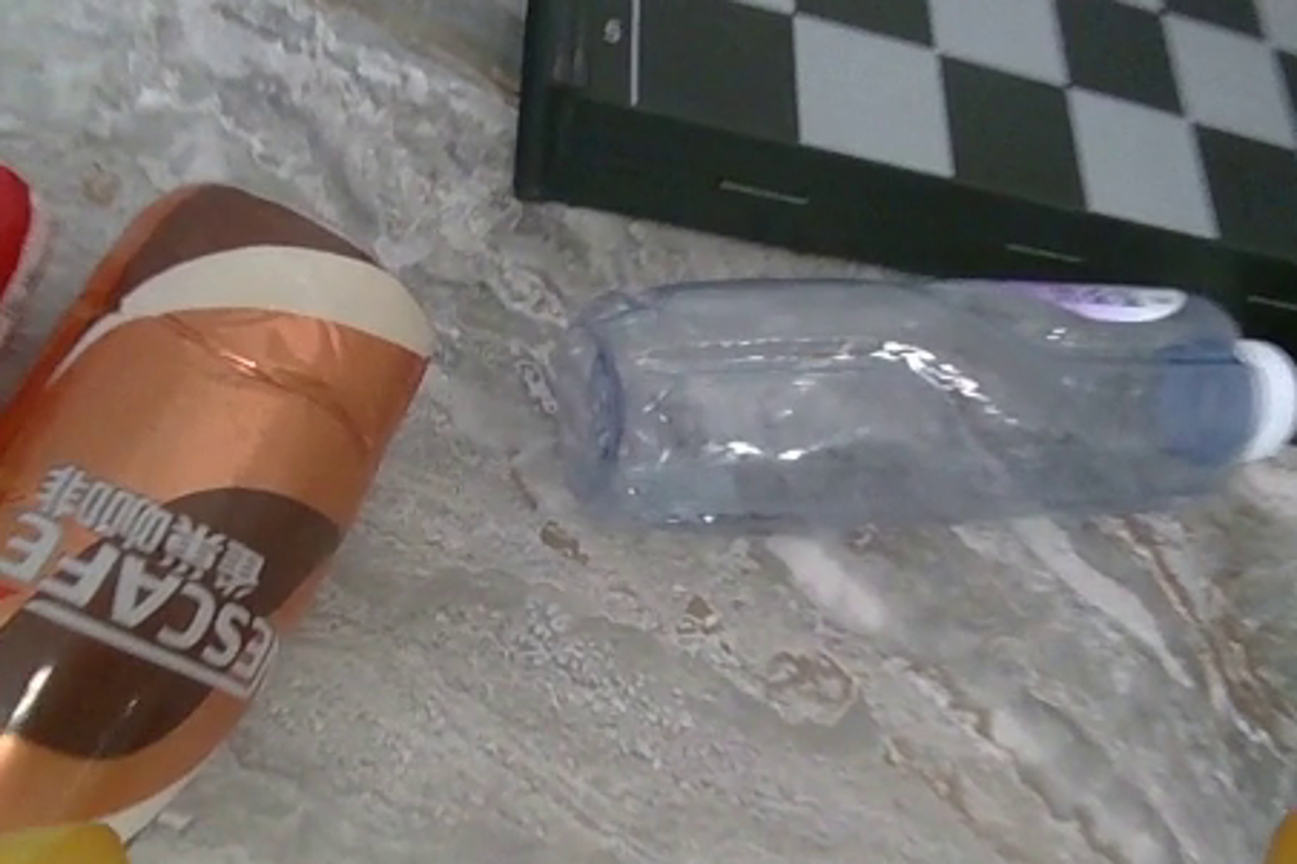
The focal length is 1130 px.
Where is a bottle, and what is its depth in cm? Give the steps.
Pixel: (836, 403)
Edges: (928, 282), (928, 520)
Span in the image = 520 - 282 = 238 px
Actual span ≈ 5.3 cm
Depth = focal length * actual span / span in the image = 1130 * 5.3 / 238 = 25.2 cm
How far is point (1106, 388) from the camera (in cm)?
25.3
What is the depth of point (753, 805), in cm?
23.6
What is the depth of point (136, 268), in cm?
17.9
